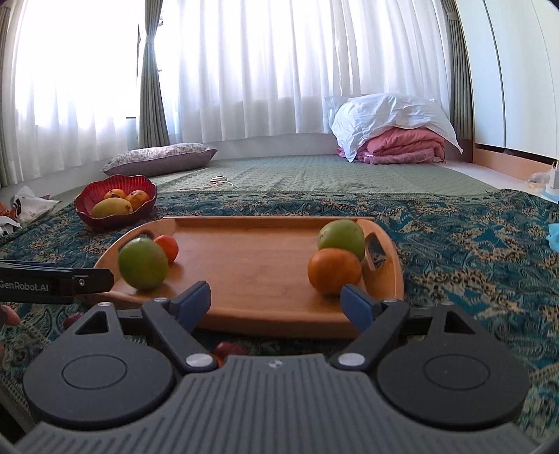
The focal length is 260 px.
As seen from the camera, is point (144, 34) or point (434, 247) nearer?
point (434, 247)

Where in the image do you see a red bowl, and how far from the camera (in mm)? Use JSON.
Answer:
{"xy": [87, 206], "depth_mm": 511}

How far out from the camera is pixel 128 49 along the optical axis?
1470mm

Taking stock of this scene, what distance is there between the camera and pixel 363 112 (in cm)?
128.6

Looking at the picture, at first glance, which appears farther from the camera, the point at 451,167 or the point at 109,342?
the point at 451,167

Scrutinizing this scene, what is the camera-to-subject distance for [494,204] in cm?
50.5

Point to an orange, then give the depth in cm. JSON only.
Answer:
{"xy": [334, 271], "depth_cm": 22.5}

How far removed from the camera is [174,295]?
0.857 feet

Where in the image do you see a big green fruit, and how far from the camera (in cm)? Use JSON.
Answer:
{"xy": [142, 264], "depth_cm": 24.3}

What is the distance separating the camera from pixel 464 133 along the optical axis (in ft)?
4.33

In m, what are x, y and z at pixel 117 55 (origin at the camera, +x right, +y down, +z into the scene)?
(-1.165, -1.227, 1.354)

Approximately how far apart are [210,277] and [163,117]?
68.43 inches

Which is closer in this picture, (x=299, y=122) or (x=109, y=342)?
(x=109, y=342)

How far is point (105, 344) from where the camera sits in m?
0.06

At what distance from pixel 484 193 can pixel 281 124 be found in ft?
4.39

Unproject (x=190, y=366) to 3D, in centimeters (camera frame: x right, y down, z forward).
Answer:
(-2.1, 3.5, 5.4)

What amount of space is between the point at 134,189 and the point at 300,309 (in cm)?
59.0

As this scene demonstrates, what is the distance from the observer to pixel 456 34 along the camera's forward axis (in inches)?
43.42

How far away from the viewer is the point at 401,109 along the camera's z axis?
4.015ft

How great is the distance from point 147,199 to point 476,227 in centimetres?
70.6

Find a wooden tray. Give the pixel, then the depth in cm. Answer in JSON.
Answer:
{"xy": [252, 258], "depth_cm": 33.5}
